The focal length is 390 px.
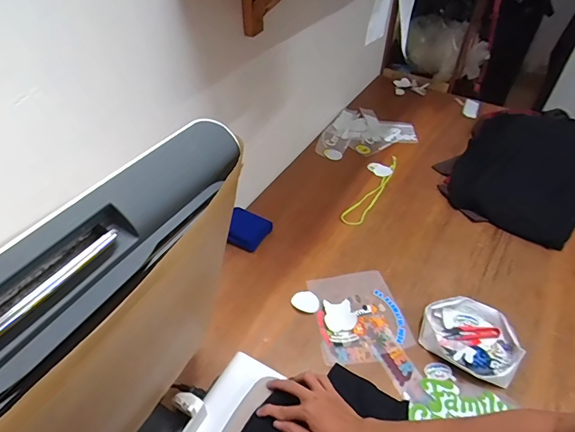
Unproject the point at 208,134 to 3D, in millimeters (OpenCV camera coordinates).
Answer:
(-77, -79, 385)

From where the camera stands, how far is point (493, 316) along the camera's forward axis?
85.9 centimetres

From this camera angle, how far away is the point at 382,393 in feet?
2.51

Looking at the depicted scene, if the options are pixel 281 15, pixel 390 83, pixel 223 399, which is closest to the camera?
pixel 223 399

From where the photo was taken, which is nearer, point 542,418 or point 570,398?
point 542,418

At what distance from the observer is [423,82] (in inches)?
67.28

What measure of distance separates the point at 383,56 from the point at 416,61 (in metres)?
0.19

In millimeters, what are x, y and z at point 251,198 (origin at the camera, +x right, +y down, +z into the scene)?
(-122, -59, 1335)

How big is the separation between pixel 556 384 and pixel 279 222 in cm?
83.5

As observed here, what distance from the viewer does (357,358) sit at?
2.655 feet

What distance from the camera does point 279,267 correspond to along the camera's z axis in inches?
38.58

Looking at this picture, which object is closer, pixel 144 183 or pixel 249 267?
pixel 144 183

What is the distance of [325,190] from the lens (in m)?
1.30

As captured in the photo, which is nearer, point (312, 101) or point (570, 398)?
point (570, 398)

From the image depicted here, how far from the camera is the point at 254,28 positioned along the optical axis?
0.82m

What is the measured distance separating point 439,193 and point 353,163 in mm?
287

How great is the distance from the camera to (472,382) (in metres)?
0.78

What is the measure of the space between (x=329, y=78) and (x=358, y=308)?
0.79 meters

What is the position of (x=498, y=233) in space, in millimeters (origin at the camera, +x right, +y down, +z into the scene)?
(586, 48, 1094)

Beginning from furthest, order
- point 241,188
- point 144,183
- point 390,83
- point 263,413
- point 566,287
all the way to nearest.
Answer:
point 390,83
point 241,188
point 566,287
point 263,413
point 144,183

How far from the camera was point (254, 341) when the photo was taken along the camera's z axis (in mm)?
837

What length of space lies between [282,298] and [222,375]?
0.783 feet

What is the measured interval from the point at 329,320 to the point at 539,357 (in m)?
0.45
